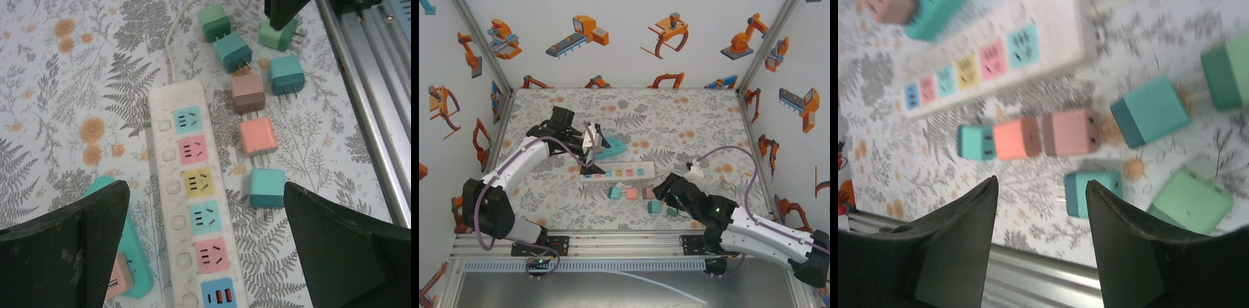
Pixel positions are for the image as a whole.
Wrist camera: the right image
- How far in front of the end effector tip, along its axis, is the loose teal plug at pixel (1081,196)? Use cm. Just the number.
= 3
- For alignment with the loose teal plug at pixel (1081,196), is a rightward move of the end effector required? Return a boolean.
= True
